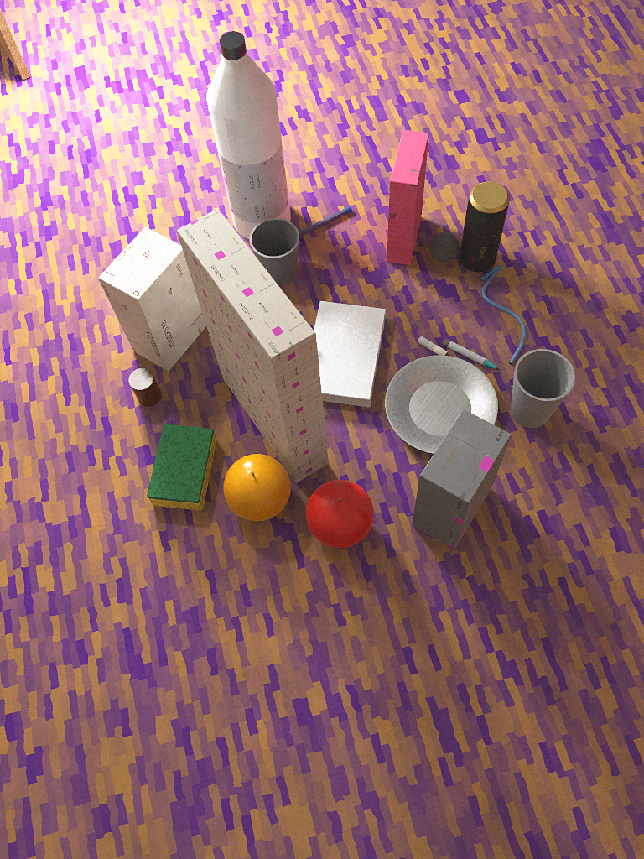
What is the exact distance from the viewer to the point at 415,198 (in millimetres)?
1056

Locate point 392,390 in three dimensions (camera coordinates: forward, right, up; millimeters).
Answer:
(1074, 94, 52)

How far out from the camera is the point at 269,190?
1127 mm

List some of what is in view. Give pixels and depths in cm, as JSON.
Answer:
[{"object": "pen", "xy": [468, 354], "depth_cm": 110.1}]

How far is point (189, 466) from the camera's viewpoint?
1.022m

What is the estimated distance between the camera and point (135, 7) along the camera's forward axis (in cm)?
146.2

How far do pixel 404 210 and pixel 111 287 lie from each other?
0.396 meters

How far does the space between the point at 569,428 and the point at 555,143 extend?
0.500 meters

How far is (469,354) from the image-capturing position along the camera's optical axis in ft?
3.611

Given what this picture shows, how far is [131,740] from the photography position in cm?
91.1

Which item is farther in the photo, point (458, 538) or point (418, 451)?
point (418, 451)

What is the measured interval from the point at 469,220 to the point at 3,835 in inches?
36.36

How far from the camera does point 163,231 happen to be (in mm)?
1232

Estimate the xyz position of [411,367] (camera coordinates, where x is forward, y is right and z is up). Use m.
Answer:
(1.088, 0.120, 0.083)

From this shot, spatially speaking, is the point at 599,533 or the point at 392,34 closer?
the point at 599,533

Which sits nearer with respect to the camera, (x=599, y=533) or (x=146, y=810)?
(x=146, y=810)

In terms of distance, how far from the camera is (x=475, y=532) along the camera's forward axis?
999 millimetres

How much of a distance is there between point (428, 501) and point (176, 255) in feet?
1.404
